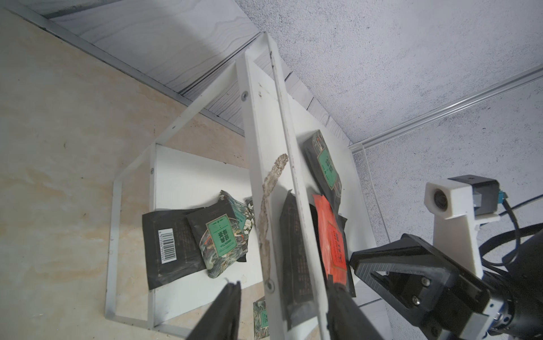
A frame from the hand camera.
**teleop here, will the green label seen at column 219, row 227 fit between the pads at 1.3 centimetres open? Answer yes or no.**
no

